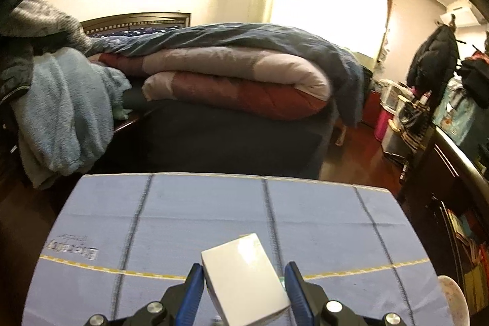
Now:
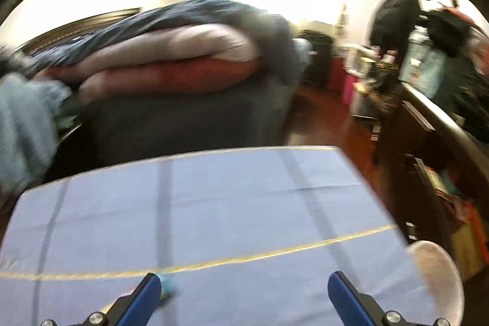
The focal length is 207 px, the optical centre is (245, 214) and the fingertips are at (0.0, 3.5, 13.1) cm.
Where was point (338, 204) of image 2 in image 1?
[393, 239]
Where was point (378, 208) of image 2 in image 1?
[421, 245]
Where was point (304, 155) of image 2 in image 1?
[370, 195]
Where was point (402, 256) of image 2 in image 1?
[434, 283]
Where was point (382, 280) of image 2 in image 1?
[422, 298]
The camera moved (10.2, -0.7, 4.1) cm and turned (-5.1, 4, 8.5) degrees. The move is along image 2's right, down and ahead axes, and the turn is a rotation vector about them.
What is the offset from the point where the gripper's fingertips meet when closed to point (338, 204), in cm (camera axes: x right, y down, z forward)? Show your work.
Same point in image 1: (393, 239)
Lens distortion: too large to triangulate
Depth by eye ≈ 23.5 cm
Right of the camera ≈ 11.3 cm
Down from the camera ≈ -1.2 cm
Offset = (right, down, depth) − fingertips = (11.3, -1.2, 23.5) − (0.0, 3.5, 13.1) = (11.3, -4.7, 10.4) cm
If I closed now, would that point be between the fingertips? no
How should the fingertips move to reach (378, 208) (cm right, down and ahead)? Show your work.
Same point in image 1: (421, 245)
Lens distortion: too large to triangulate
Depth by eye ≈ 24.0 cm
Right of the camera ≈ 18.1 cm
Down from the camera ≈ -0.8 cm
Offset = (right, down, depth) − fingertips = (18.1, -0.8, 24.0) − (0.0, 3.5, 13.1) = (18.1, -4.3, 10.9) cm
If I closed now, would that point be between the fingertips? no
